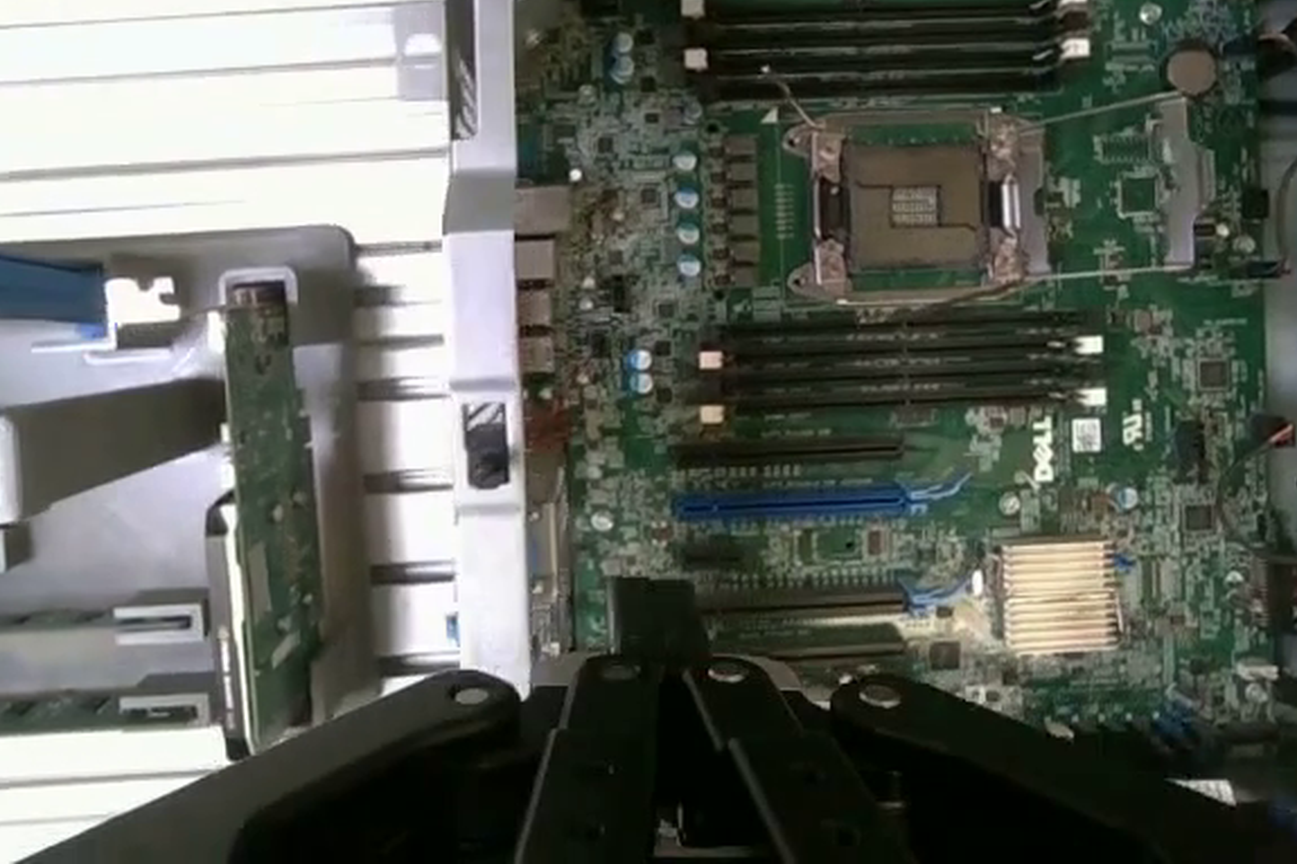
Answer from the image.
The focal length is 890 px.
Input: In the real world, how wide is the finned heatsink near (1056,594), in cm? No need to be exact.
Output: ~4 cm
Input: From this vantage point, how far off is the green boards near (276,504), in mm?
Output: ~322 mm
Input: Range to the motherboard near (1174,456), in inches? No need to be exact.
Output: ~14 in
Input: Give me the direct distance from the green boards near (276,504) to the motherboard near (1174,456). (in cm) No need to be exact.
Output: ~35 cm
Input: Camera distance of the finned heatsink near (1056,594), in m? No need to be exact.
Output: ~0.35 m
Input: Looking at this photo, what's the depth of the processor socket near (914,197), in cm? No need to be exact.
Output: ~35 cm
